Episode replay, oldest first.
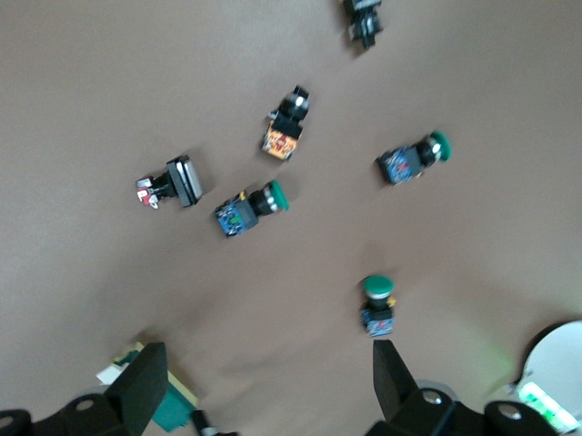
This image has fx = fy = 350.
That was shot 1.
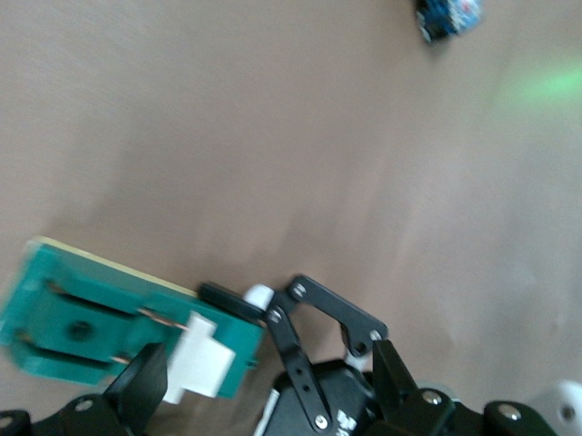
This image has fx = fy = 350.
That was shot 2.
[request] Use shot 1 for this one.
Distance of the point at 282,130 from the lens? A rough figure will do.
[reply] 37cm.
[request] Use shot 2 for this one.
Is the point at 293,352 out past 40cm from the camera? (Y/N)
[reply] N.
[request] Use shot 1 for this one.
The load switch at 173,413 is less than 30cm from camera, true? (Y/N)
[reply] N.
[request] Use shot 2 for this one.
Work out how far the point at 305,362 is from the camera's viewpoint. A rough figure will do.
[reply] That's 19cm.
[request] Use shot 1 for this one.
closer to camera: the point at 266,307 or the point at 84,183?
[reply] Going with the point at 84,183.
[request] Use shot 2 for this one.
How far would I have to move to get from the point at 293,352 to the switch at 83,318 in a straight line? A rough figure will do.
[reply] Roughly 10cm.
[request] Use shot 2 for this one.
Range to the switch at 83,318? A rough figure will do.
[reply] That's 14cm.
